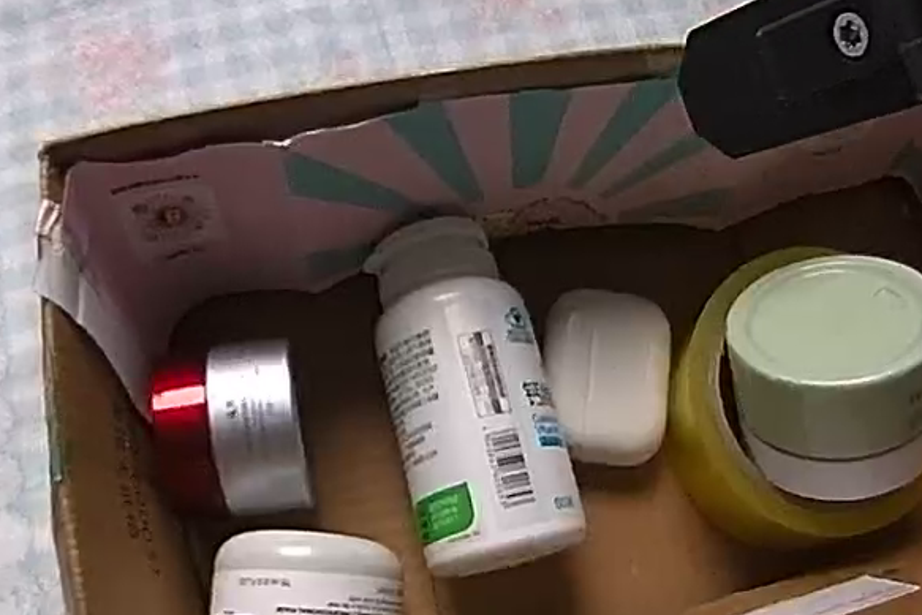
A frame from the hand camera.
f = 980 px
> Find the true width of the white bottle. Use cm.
4.6 centimeters
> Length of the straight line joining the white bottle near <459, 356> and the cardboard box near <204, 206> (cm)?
8.6 centimeters
